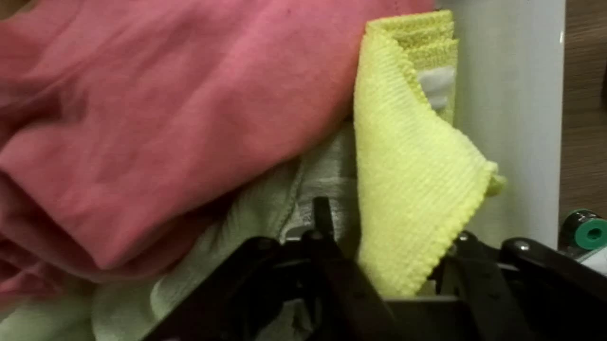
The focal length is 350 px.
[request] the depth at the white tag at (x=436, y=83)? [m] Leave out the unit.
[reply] 0.136
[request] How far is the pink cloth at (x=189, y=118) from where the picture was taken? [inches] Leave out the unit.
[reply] 4.3
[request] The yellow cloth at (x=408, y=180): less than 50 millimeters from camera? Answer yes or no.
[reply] No.
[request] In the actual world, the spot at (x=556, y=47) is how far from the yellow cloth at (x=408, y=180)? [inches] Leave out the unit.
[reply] 2.5
